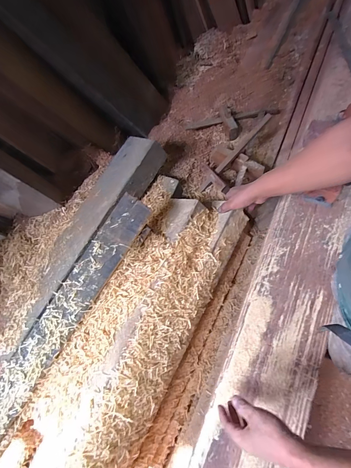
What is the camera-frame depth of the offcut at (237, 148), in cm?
84.2
